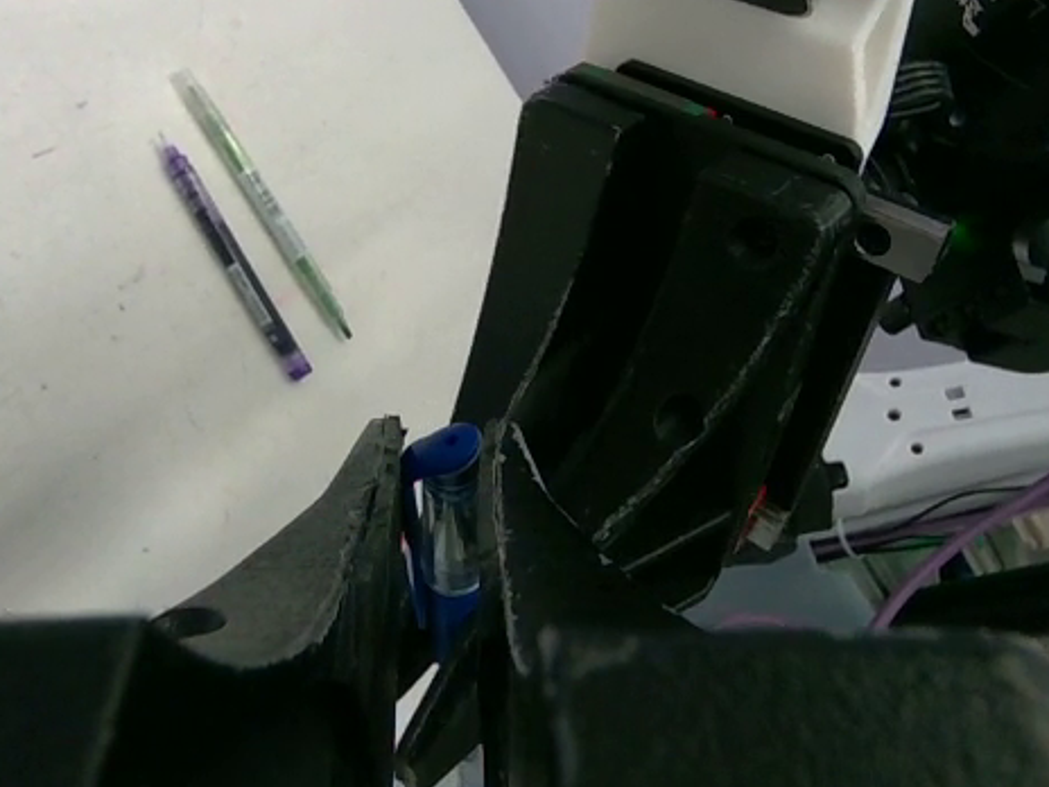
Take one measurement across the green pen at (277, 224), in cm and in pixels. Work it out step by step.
Physical size ~ 14.8 cm
Edges: (178, 71), (350, 337)
Apparent size = sqrt((350 - 178)**2 + (337 - 71)**2) = 317 px
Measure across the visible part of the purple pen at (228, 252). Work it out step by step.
Physical size ~ 11.8 cm
Edges: (163, 142), (301, 375)
Apparent size = sqrt((301 - 163)**2 + (375 - 142)**2) = 271 px
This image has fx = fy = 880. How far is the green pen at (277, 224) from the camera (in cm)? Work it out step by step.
Distance = focal length * physical size / apparent size = 880 * 14.8 / 317 = 41.1 cm
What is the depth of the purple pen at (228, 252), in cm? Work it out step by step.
Distance = focal length * physical size / apparent size = 880 * 11.8 / 271 = 38.3 cm
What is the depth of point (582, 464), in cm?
16.0
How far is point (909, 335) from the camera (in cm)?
71.9
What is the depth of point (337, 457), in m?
0.40
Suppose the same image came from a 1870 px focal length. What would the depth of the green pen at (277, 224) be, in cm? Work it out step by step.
Distance = focal length * physical size / apparent size = 1870 * 14.8 / 317 = 87.3 cm
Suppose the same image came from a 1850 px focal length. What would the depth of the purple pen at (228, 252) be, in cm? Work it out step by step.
Distance = focal length * physical size / apparent size = 1850 * 11.8 / 271 = 80.6 cm
